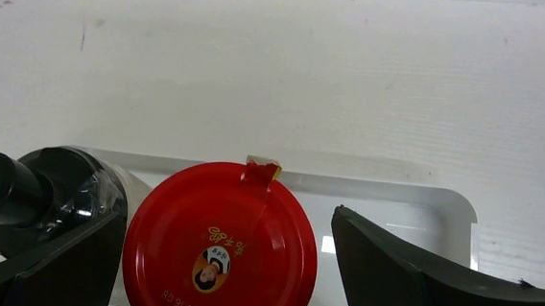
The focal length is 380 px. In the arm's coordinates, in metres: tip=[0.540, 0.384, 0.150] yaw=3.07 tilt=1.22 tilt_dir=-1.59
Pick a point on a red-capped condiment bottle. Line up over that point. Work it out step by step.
Red-capped condiment bottle: pixel (220, 258)
Where the gripper would land: (227, 219)
Gap right in the image ~ 0.001 m
Gap up in the image ~ -0.018 m
Image right, in the arm's axes = (cos(yaw), sin(yaw)) = (cos(3.07), sin(3.07)) = (-0.997, 0.072)
Image up, in the arm's axes = (-sin(yaw), cos(yaw)) = (-0.072, -0.997)
Move = gap right * image right + gap up * image up = 0.001 * (-0.997, 0.072) + (-0.018) * (-0.072, -0.997) = (0.000, 0.018) m
Target = tip + move = (0.540, 0.384) + (0.000, 0.018) = (0.540, 0.402) m
Distance to move = sqrt(0.000**2 + 0.018**2) = 0.018 m
Lined up to begin with (within 0.02 m)? 0.018 < 0.02, so yes
